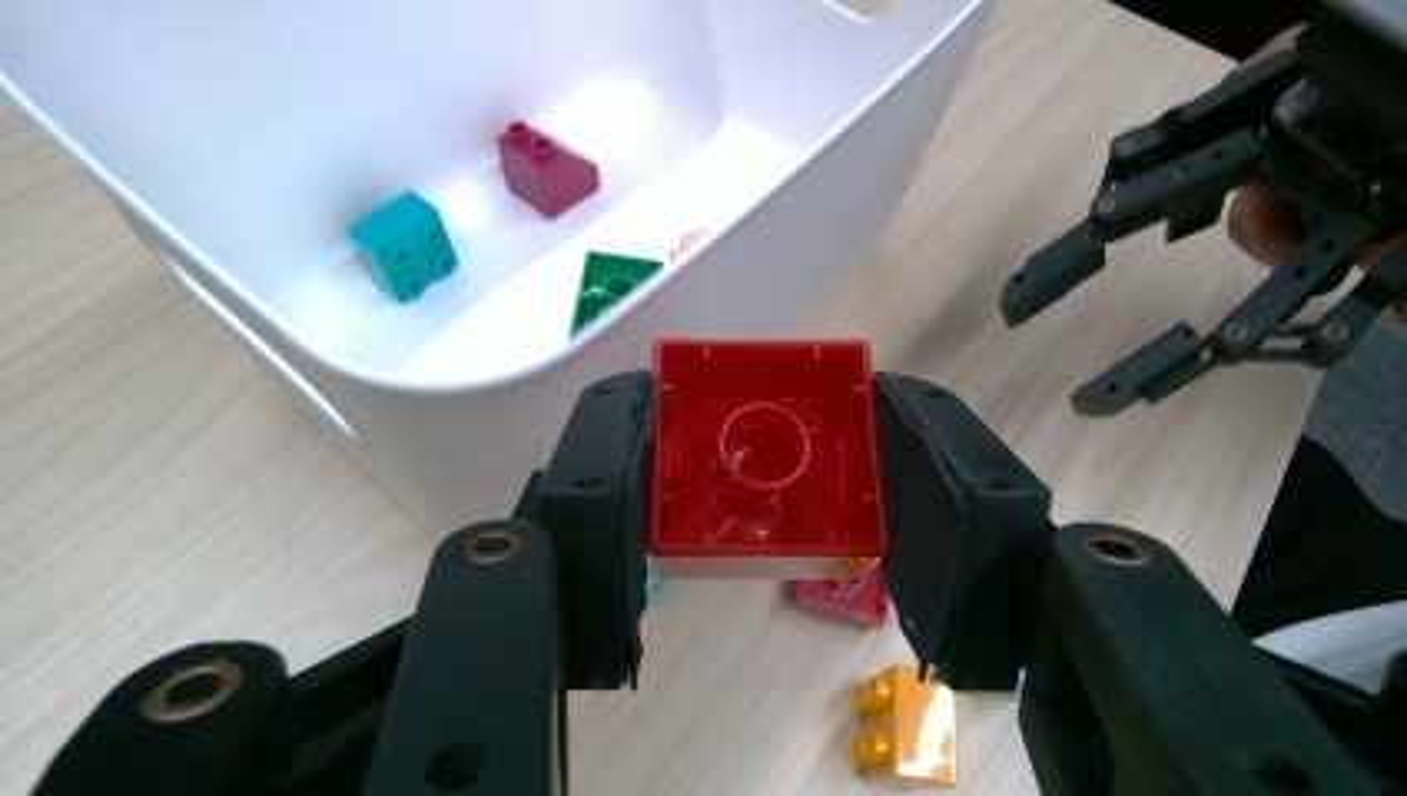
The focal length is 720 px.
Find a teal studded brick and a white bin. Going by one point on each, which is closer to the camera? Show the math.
Teal studded brick: at (403, 240), depth ≈ 28.3 cm
White bin: at (250, 114), depth ≈ 23.5 cm
Compare the depths: 23.5 < 28.3
Closer: white bin
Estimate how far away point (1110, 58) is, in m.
0.45
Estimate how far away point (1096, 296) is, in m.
0.35
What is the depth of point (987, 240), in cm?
35.9
